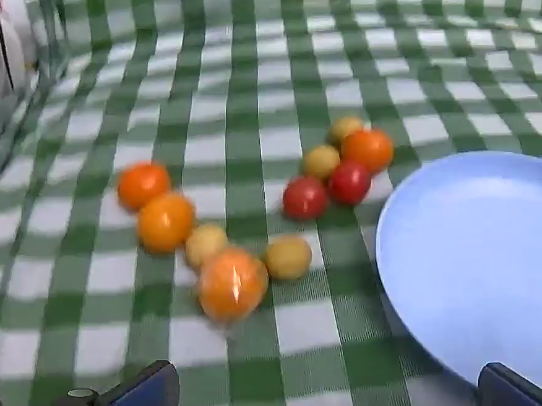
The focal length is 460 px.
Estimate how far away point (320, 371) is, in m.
0.236
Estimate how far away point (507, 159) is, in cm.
32.0
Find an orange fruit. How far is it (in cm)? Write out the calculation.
Location: (166, 220)
Edges: (166, 193), (166, 253)
Size in pixels = 253 - 193 = 60 px
True size ≈ 3.8 cm
Depth = focal length * true size / size in pixels = 460 * 3.8 / 60 = 29.1 cm
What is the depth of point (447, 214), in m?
0.301
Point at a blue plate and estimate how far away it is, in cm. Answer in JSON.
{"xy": [507, 259], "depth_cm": 28.6}
